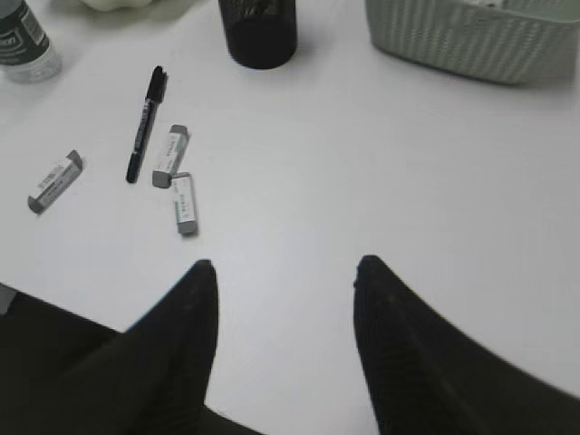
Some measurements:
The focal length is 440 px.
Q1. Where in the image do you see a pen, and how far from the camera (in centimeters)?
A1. (x=143, y=122), 41.3 cm

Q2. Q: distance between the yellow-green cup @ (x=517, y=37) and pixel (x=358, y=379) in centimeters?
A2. not found

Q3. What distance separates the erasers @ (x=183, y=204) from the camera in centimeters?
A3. 36.8 cm

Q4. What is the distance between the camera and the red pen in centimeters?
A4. not in view

